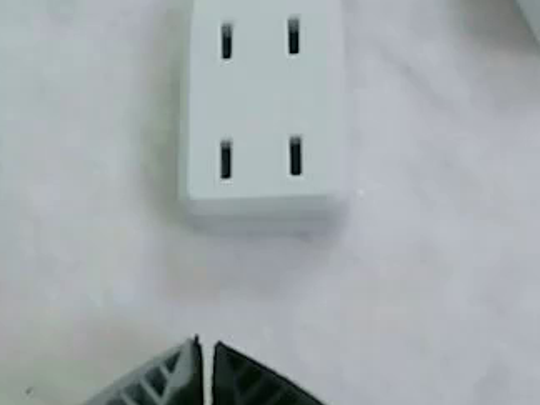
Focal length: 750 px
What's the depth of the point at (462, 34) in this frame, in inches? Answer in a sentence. The distance between the lens and the point at (462, 34) is 5.8 in.
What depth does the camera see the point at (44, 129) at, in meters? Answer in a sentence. The depth of the point at (44, 129) is 0.155 m.
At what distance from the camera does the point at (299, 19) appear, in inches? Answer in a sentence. The z-distance from the camera to the point at (299, 19) is 5.2 in.
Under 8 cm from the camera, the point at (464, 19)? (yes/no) no
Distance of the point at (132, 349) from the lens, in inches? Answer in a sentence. The estimated depth of the point at (132, 349) from the camera is 5.6 in.
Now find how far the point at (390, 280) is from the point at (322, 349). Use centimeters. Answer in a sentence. A straight line from the point at (322, 349) to the point at (390, 280) would be 1.8 cm long.
